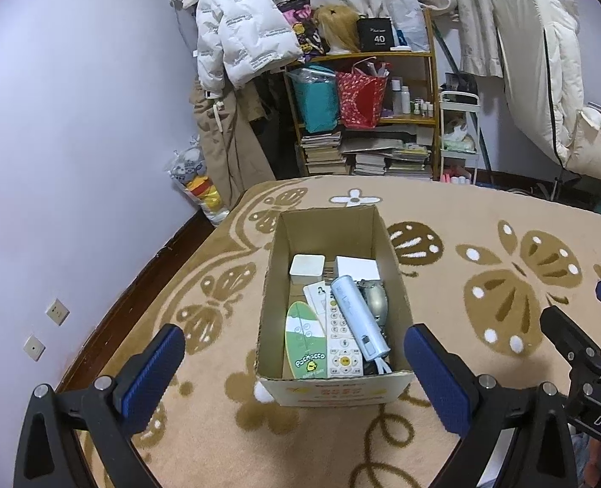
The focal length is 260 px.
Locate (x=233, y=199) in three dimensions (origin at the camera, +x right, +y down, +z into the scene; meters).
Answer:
(-0.339, -0.230, 1.294)

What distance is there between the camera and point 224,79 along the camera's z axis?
35.44 inches

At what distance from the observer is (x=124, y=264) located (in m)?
1.012

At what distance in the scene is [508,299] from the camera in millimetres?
303

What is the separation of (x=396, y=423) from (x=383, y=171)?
1.188 m

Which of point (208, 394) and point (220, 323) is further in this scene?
point (220, 323)

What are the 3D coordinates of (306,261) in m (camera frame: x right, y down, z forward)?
(0.009, 0.028, 0.408)

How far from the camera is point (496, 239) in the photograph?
1.299 feet

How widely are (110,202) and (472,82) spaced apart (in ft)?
5.415

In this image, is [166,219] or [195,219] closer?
[166,219]

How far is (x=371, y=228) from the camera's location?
1.258 feet

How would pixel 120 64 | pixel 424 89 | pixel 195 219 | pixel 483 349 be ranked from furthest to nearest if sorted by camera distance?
pixel 195 219, pixel 424 89, pixel 120 64, pixel 483 349

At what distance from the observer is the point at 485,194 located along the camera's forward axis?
512 millimetres

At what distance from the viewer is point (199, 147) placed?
1.221m

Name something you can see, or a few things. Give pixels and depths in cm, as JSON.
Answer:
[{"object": "green-and-white oval case", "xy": [304, 343], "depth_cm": 31.4}, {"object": "white cart", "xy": [460, 135], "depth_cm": 97.5}, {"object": "cluttered wooden shelf", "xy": [366, 113], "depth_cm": 98.1}, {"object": "white remote control", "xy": [338, 347], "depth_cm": 28.5}, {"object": "open cardboard box", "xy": [272, 265], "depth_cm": 30.5}, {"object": "plush-toy bag", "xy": [196, 181], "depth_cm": 119.2}]

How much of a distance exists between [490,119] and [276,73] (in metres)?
1.167

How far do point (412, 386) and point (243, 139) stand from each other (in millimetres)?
1190

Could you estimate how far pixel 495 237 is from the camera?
399 millimetres
